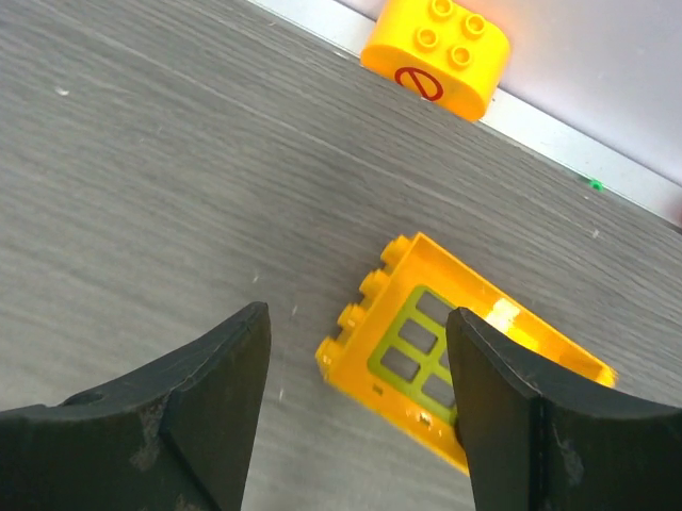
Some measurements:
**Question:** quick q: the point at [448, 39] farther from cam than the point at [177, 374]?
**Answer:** yes

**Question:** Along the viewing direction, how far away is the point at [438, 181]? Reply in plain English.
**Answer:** In camera coordinates, the point at [438, 181] has a depth of 0.206 m.

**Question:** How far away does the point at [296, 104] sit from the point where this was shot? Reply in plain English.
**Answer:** The camera sees the point at [296, 104] at a depth of 0.203 m.

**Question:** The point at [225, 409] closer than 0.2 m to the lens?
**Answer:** yes

